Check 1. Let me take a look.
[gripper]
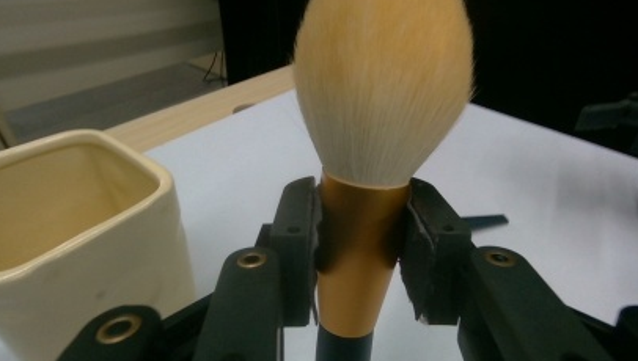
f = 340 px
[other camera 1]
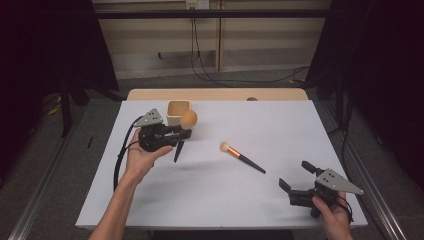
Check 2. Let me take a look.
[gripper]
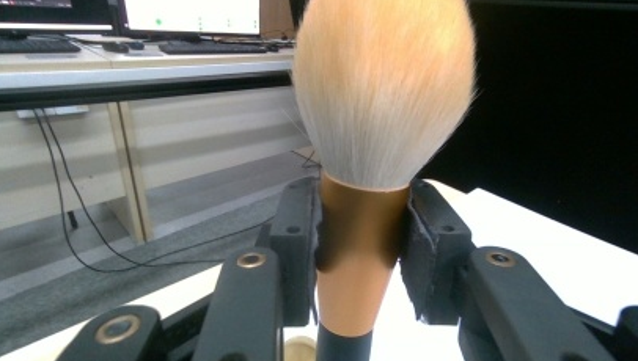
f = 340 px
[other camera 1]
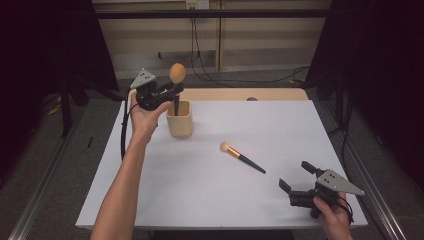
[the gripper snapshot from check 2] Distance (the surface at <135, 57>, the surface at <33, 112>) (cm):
34.9
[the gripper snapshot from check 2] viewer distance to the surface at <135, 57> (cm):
117.5
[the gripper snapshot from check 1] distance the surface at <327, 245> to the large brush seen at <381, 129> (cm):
3.7
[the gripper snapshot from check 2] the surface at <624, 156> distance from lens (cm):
93.9
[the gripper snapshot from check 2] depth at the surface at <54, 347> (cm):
30.7
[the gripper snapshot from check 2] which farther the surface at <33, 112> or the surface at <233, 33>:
surface at <233, 33>
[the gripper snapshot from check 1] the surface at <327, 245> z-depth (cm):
8.9
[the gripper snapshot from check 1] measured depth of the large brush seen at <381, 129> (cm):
6.5
